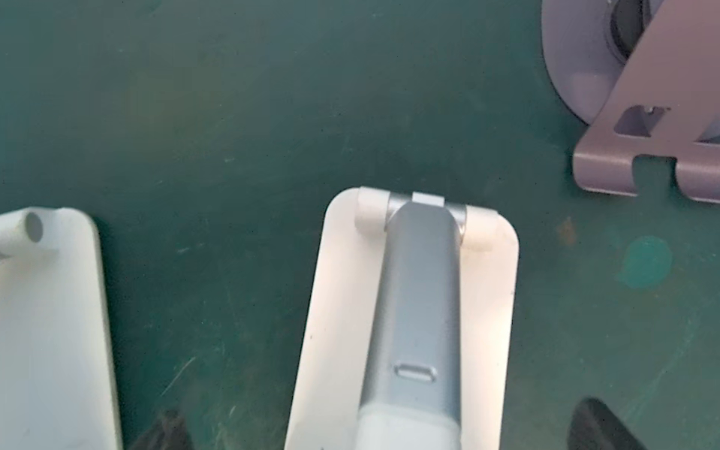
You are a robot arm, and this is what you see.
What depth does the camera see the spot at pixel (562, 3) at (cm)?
~18.7 centimeters.

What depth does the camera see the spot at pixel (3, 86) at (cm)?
~18.8 centimeters.

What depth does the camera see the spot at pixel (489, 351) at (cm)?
~16.6 centimeters.

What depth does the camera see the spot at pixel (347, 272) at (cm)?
~17.3 centimeters.

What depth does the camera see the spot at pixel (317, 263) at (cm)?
~17.6 centimeters.

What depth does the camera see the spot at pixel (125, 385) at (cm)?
~17.7 centimeters.

